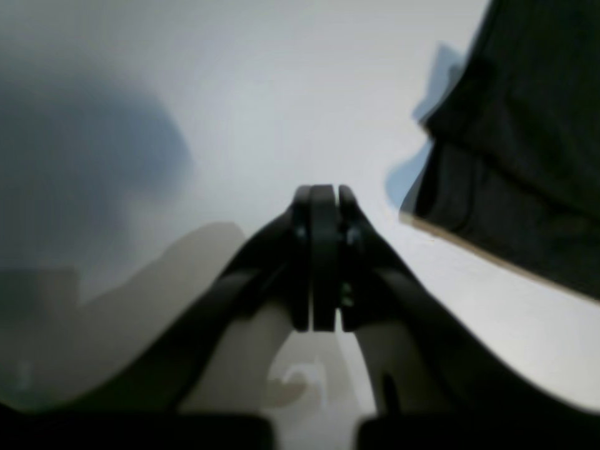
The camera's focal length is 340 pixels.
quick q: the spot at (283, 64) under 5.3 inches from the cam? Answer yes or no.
no
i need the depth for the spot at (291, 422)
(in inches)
6.5 inches
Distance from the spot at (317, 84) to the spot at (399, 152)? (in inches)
2.2 inches
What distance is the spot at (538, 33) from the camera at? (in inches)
7.9 inches
